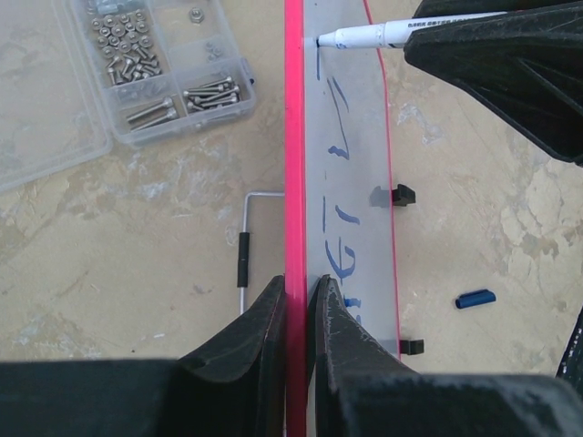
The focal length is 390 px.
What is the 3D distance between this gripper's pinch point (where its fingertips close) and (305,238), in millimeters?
28

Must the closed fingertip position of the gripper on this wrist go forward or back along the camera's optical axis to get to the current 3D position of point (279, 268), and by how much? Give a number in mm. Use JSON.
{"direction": "forward", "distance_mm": 239}

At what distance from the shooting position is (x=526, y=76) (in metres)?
0.13

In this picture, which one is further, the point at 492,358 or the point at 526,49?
the point at 492,358

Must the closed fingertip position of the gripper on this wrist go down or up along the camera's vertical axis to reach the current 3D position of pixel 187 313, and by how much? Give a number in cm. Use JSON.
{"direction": "down", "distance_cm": 6.3}

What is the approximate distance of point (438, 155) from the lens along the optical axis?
0.43m

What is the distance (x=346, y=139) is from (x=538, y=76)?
0.10 m

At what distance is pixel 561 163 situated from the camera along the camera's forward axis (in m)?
0.44

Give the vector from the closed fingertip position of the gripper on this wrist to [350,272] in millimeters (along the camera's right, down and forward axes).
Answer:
(24, 1, 44)

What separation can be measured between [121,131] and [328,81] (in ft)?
0.94

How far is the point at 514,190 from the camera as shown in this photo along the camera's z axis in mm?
427

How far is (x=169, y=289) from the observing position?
1.238 feet

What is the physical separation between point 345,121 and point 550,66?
0.10 meters

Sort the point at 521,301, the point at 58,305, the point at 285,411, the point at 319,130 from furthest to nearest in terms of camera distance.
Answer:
the point at 521,301, the point at 58,305, the point at 319,130, the point at 285,411

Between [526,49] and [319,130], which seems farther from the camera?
[319,130]

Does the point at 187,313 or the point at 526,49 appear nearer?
the point at 526,49

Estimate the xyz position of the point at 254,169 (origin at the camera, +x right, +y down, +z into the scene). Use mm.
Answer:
(-37, -49, 404)

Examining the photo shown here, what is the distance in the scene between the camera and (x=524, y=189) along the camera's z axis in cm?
42.8

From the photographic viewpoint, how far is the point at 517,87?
0.441ft

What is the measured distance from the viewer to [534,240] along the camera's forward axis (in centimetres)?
41.8

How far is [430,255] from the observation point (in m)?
0.41

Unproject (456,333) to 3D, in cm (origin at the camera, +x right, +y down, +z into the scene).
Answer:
(17.2, 12.0, 39.2)

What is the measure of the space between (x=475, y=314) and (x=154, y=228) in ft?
1.11

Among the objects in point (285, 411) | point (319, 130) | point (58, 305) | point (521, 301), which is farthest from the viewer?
point (521, 301)

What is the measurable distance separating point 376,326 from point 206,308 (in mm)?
183

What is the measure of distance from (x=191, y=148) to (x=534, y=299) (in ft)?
1.31

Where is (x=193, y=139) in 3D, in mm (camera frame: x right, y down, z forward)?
(-98, -79, 405)
